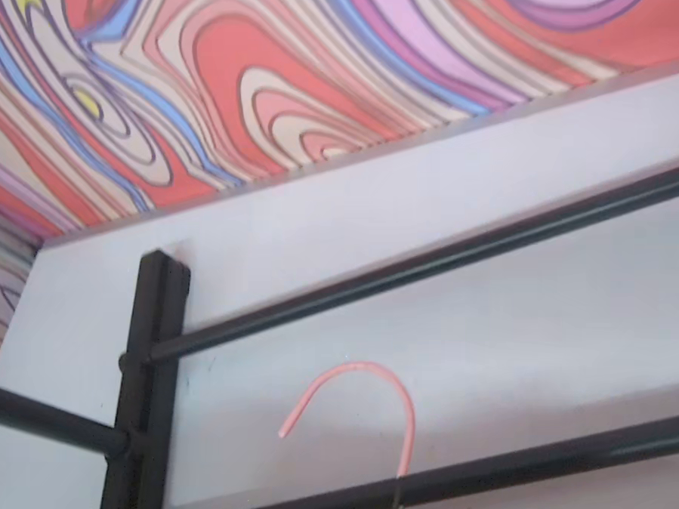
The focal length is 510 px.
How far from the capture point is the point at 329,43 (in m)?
0.49

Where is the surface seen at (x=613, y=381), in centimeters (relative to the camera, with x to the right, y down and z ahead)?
(18.6, 8.0, 31.8)

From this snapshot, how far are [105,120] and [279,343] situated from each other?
0.31 meters

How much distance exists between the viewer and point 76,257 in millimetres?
694

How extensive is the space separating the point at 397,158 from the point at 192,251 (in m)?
0.25

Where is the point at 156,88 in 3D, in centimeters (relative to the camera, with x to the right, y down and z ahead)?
(-18.1, -15.3, 55.7)

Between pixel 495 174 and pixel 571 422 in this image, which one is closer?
pixel 571 422

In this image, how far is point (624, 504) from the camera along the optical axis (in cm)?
27.8

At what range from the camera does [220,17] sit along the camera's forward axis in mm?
490

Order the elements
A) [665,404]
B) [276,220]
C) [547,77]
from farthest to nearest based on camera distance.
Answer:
[276,220] > [547,77] > [665,404]

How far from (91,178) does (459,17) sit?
468 mm

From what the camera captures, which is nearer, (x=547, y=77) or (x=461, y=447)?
(x=461, y=447)

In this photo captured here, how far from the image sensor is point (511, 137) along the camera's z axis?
470 mm

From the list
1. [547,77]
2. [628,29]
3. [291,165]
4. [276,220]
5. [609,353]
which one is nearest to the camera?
[609,353]

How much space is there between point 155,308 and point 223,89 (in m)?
0.21

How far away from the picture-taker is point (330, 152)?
0.59 meters

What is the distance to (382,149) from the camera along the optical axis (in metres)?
0.55

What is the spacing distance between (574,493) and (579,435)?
0.04 metres

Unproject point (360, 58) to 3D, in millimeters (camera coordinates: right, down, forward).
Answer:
(23, -171, 503)

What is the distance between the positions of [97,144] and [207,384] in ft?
1.00

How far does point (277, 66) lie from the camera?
1.706 feet

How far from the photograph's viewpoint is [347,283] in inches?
16.79

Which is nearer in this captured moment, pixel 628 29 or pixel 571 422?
pixel 571 422
